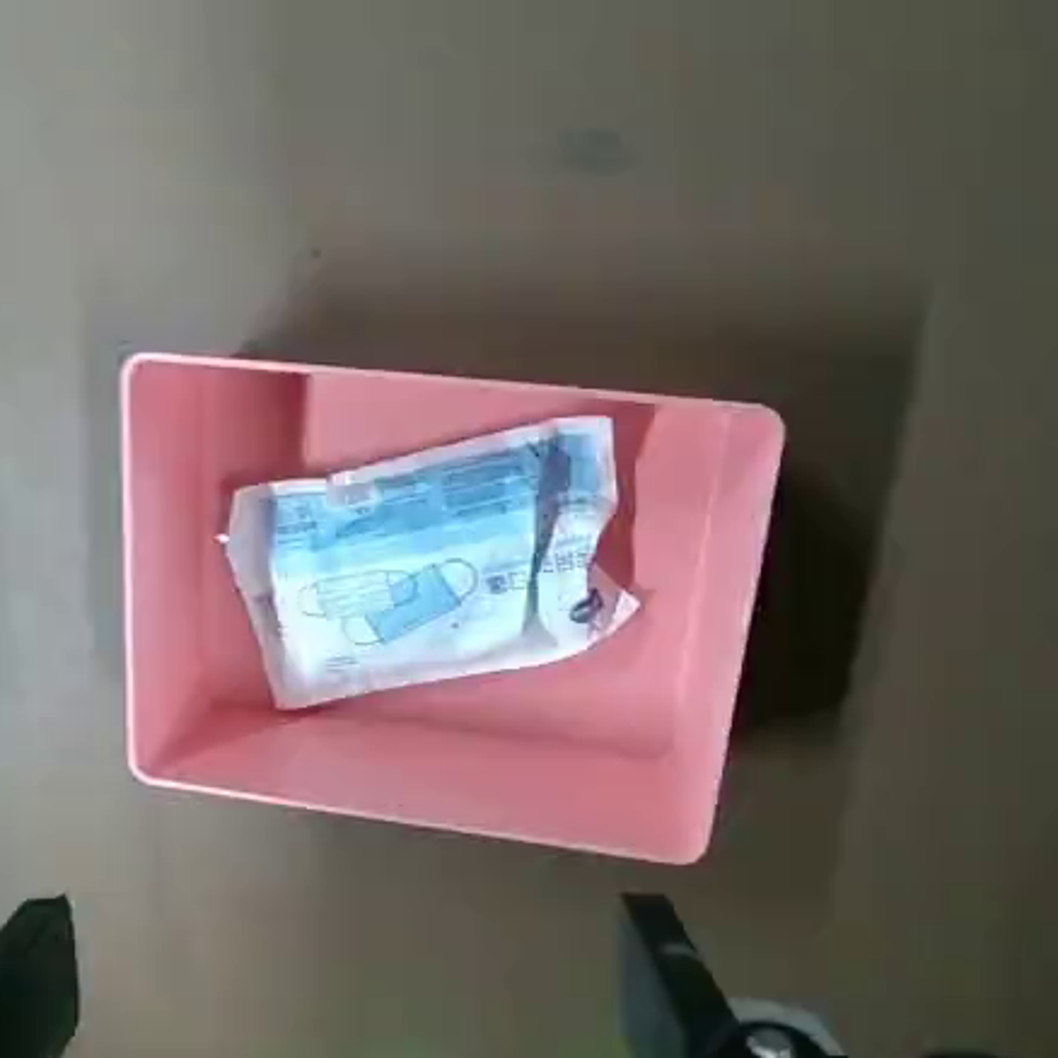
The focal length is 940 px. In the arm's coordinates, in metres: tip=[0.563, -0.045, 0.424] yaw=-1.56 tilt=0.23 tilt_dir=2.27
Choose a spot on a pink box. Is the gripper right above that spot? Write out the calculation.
Pink box: pixel (452, 807)
Going straight down, the gripper lands at: (514, 497)
Error right in the picture ≈ -0.026 m
Error up in the picture ≈ -0.167 m
Picture right, in the arm's axes = (cos(yaw), sin(yaw)) = (cos(-1.56), sin(-1.56)) = (0.011, -1.000)
Picture up, in the arm's axes = (-sin(yaw), cos(yaw)) = (1.000, 0.011)
Move = error right × picture right + error up × picture up = -0.026 × (0.011, -1.000) + (-0.167) × (1.000, 0.011) = (-0.167, 0.024) m
New position = tip + move = (0.563, -0.045) + (-0.167, 0.024) = (0.396, -0.021) m
Distance to move = √((-0.167)² + 0.024²) = 0.169 m
Lined up (within 0.02 m)? 0.169 ≥ 0.02, so no
